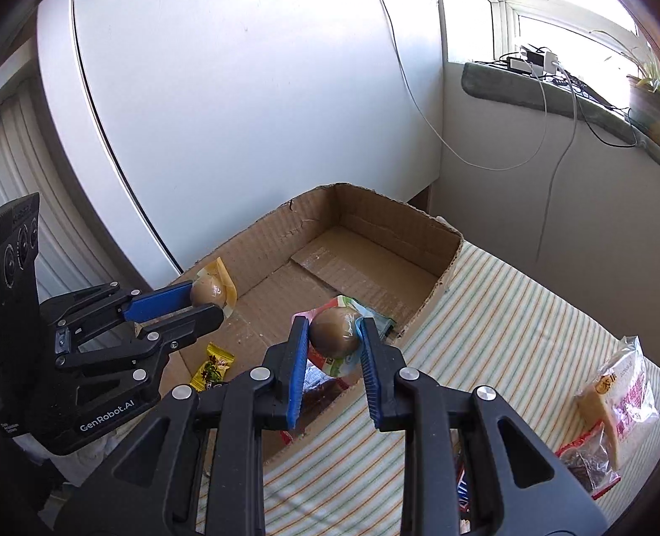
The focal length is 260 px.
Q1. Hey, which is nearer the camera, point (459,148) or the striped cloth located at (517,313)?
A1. The striped cloth located at (517,313).

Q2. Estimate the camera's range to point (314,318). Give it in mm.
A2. 119 millimeters.

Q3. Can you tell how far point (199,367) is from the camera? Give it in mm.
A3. 207 millimeters.

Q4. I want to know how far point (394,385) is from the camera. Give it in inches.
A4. 3.0 inches.

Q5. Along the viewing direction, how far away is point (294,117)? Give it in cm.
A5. 27.8 centimeters.

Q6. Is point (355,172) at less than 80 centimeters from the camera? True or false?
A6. True.

